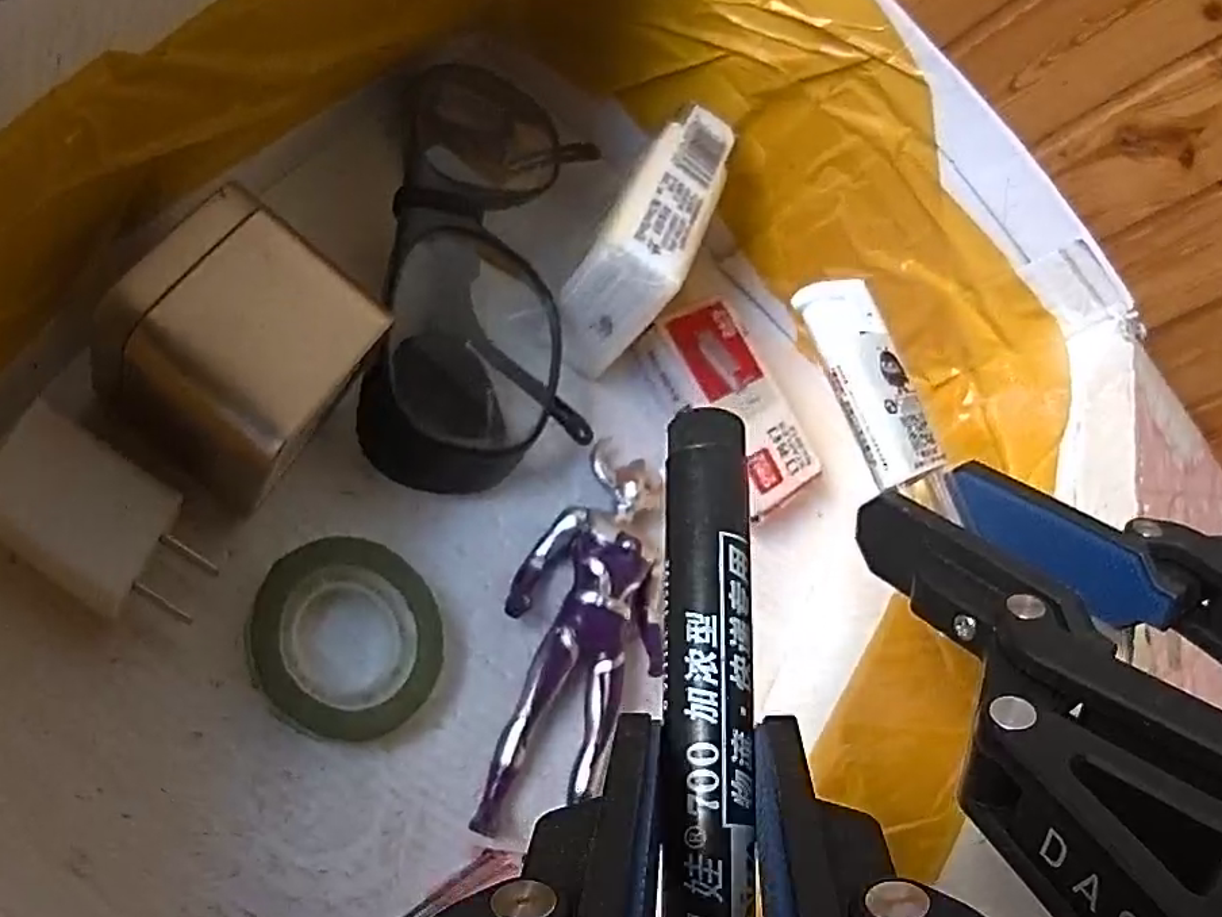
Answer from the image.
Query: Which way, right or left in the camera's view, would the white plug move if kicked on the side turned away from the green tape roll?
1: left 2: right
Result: 2
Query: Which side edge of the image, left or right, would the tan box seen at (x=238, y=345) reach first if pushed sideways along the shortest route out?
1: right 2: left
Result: 2
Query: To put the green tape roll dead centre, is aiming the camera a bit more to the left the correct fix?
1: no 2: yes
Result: 2
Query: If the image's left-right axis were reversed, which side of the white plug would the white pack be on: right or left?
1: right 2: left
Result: 2
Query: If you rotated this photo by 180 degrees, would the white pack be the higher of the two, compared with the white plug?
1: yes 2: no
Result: 2
